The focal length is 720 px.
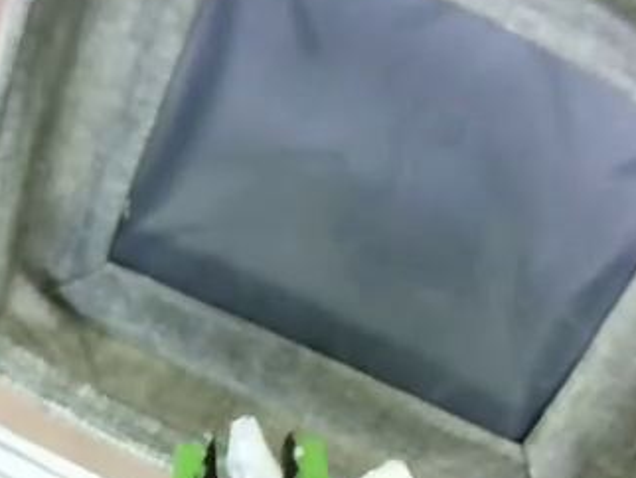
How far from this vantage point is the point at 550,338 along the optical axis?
298mm

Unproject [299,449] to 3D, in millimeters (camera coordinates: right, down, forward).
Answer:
(-3, 40, 135)

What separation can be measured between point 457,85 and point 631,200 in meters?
0.085

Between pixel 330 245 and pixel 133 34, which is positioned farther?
pixel 330 245

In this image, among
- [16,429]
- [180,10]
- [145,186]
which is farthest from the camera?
[16,429]

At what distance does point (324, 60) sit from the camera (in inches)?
10.82

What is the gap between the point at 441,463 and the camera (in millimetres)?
315

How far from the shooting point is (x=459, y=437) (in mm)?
314

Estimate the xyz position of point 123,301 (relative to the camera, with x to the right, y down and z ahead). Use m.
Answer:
(-0.085, 0.027, 0.309)

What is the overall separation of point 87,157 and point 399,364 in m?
0.158

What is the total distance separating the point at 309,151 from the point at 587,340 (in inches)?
5.62

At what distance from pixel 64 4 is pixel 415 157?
0.471 ft

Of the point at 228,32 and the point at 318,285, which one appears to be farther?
the point at 318,285

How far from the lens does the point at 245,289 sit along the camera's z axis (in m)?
0.306

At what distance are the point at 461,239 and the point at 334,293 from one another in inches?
2.25

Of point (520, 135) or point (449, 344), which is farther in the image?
point (449, 344)

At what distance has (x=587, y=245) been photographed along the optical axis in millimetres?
285

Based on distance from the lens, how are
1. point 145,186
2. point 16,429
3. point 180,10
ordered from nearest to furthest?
point 180,10
point 145,186
point 16,429

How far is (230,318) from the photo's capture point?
0.310m

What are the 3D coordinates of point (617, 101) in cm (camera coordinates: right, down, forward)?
(11.9, -5.5, 26.8)

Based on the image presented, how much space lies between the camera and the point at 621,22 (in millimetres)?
251

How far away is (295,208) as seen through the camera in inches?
11.54
